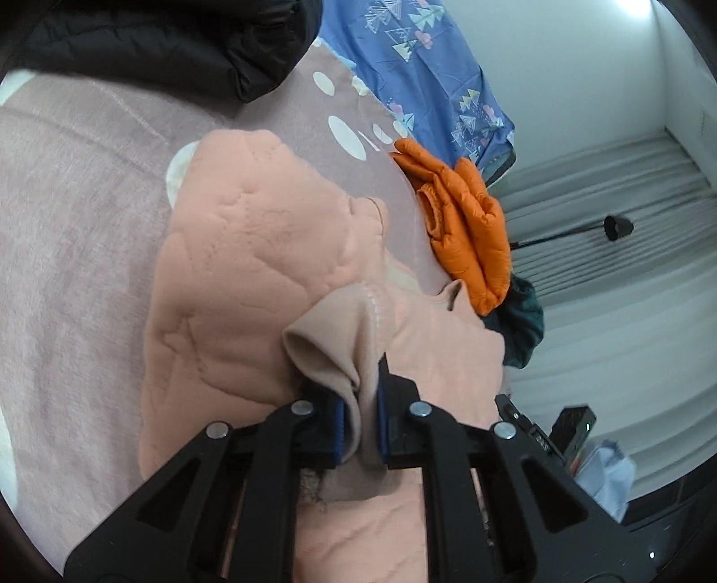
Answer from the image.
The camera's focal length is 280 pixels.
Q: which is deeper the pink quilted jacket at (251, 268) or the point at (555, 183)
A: The farther one is the point at (555, 183).
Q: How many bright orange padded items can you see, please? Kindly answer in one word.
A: One
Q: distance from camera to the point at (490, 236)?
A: The camera is 359 millimeters from the point at (490, 236).
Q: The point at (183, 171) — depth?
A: Depth: 114 millimeters.
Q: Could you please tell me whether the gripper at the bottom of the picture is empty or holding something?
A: The gripper is holding a fold of soft fabric.
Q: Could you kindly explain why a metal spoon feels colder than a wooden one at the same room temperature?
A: Metal conducts heat away from your hand faster than wood does.
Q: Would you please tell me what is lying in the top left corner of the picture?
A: It is a black, puffy padded item that looks like a folded jacket.
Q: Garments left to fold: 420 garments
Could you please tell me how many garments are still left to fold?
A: 420 garments
